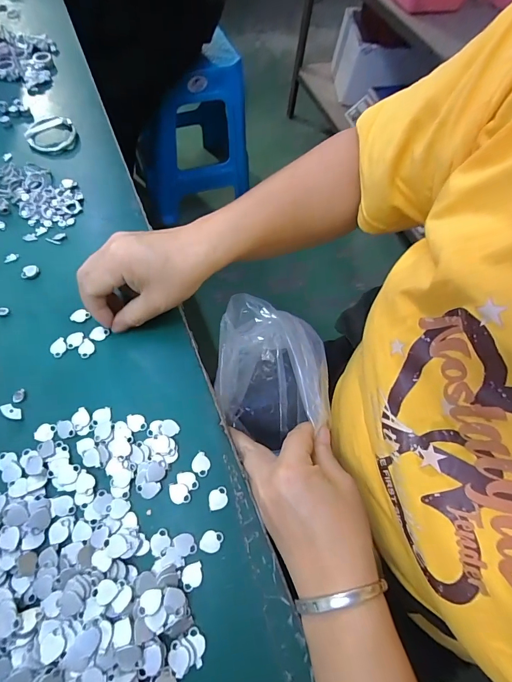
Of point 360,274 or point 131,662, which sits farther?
point 360,274

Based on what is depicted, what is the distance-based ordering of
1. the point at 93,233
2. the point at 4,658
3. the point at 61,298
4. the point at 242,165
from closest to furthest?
the point at 4,658, the point at 61,298, the point at 93,233, the point at 242,165

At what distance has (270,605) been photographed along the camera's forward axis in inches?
9.23

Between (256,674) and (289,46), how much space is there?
2235 mm

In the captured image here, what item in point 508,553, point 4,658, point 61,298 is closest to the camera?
point 508,553

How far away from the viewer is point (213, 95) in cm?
102.4

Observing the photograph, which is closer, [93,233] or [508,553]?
[508,553]

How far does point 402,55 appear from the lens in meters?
1.180

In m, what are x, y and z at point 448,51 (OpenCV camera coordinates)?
(0.502, -0.765, 0.976)

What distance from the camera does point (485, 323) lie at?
0.575ft

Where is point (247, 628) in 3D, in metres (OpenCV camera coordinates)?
(-0.007, 0.186, 0.227)

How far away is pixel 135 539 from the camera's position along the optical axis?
236mm

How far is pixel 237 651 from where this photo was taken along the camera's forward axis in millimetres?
221

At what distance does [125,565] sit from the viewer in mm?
231

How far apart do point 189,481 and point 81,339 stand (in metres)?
0.156

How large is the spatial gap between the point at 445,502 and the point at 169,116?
1.295 meters

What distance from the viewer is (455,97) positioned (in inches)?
8.54

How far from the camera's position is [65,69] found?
19.66 inches

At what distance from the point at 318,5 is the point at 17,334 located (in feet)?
7.484

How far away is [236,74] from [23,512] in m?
1.178

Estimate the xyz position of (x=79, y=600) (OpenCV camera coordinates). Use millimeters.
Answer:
(-111, 162, 212)

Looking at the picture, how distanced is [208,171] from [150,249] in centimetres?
106.8

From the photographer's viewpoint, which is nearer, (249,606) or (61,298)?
(249,606)
